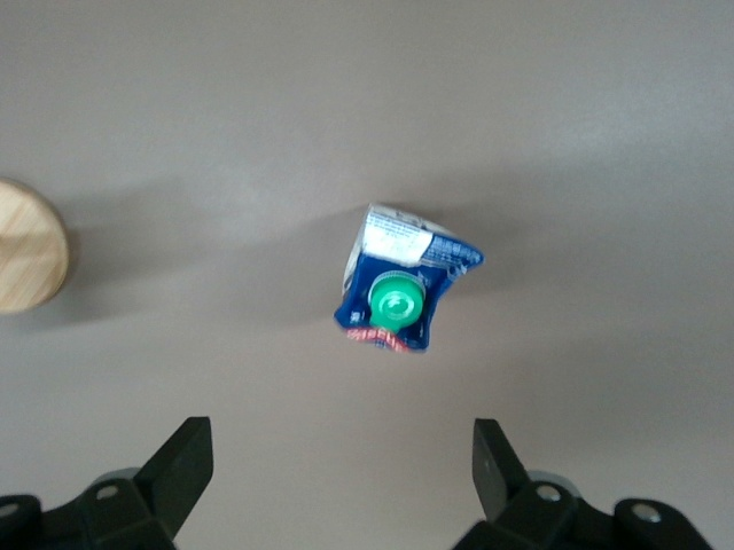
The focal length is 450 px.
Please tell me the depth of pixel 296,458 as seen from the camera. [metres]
0.479 metres
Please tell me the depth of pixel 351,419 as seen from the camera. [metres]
0.470 metres
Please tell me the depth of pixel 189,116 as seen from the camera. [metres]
0.410 metres
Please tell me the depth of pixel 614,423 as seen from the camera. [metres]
0.469 metres
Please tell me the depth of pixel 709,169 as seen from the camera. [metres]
0.418 metres
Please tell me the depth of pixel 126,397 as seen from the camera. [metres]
0.466 metres
